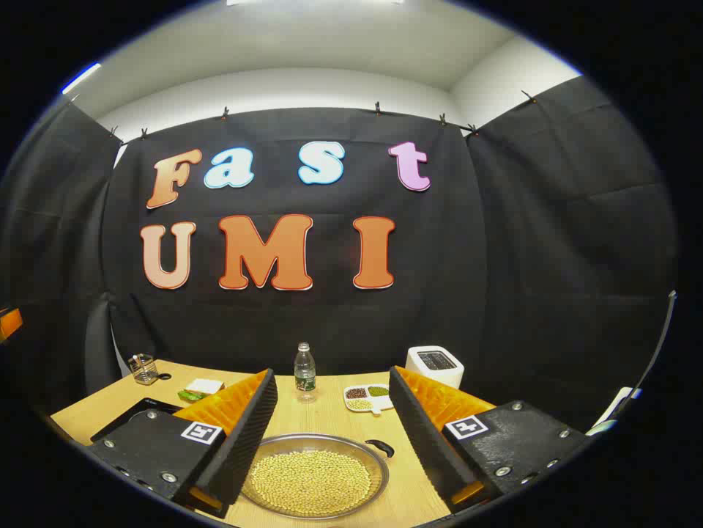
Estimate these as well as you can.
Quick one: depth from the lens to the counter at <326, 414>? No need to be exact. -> 0.49 m
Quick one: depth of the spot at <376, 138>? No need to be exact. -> 0.94 m
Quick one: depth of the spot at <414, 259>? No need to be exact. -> 0.90 m
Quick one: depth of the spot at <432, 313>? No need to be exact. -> 0.89 m
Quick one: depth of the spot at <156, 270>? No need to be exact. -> 0.70 m
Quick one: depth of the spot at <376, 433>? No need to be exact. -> 0.40 m
